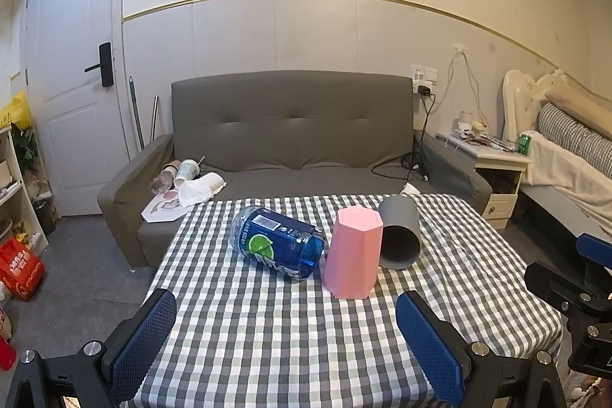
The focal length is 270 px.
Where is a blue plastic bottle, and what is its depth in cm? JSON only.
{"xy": [277, 241], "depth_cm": 31.3}
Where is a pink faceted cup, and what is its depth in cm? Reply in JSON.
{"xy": [353, 253], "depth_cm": 27.2}
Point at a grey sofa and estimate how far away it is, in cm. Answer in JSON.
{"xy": [295, 148], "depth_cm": 118.5}
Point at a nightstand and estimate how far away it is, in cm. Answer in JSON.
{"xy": [496, 175], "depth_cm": 119.0}
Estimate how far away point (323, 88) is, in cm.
109.9
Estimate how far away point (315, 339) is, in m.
0.255
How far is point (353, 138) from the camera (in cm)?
117.5
